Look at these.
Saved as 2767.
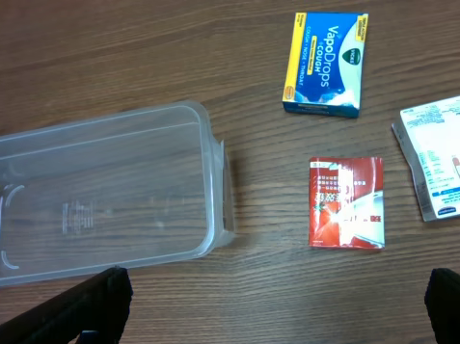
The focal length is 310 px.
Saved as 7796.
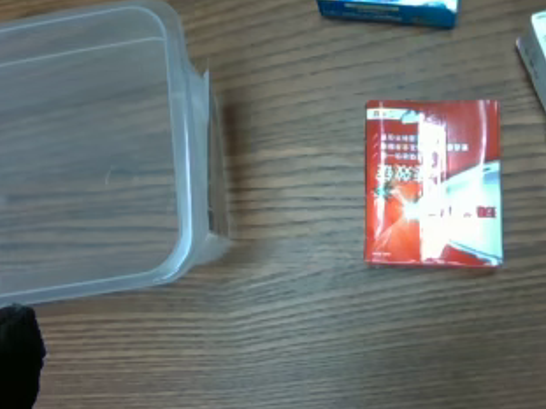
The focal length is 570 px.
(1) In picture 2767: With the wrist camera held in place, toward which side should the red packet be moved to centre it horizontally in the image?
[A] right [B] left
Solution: [B]
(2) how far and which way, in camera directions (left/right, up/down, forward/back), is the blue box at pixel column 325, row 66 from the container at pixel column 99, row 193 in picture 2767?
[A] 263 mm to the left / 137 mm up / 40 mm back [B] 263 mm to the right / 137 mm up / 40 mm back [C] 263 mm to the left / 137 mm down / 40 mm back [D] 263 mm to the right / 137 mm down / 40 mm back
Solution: [B]
